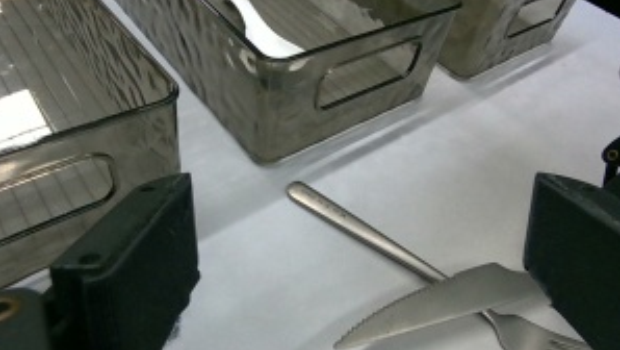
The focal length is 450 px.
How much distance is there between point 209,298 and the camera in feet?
0.701

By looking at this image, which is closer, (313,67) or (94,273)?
(94,273)

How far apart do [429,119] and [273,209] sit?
0.141m

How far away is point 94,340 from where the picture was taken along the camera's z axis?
0.067 m

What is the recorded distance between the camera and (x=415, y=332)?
217 millimetres

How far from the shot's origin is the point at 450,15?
0.919ft

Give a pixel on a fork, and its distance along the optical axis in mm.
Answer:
(392, 246), 240 mm

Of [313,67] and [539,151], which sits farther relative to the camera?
[539,151]

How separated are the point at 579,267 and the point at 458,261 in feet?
0.567

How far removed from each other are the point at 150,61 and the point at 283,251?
0.369 ft

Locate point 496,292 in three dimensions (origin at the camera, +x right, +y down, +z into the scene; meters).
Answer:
(0.094, 0.059, 0.224)

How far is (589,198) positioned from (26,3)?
0.399m

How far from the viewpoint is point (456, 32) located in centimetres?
34.4

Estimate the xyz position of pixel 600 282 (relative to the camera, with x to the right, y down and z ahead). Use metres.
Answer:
(0.050, 0.018, 0.076)

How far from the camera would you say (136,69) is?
22.4 centimetres

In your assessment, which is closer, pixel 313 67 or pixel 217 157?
pixel 313 67

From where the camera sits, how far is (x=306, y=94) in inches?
9.66

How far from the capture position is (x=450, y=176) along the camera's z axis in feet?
0.952
